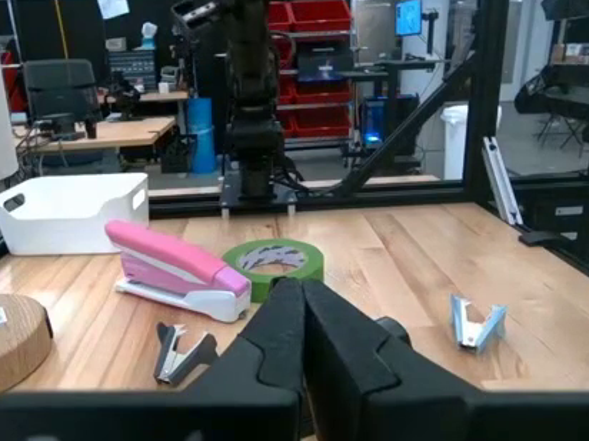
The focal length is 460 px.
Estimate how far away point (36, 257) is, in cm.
63.3
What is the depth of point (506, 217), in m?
0.685
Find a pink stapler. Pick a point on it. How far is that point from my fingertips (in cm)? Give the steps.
Where the fingertips would meet: at (304, 303), depth ≈ 11.0 cm
Pink stapler: at (179, 276), depth ≈ 47.3 cm
Ahead = object depth − fingertip depth = 47.3 − 11.0 = 36.3 cm
Right of the fingertips ≈ -9.4 cm
Down from the fingertips ≈ 3.5 cm
Straight-line distance = √(ahead² + right² + down²) = √(36.3² + (-9.4)² + 3.5²) = 37.7 cm
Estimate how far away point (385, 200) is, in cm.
77.5
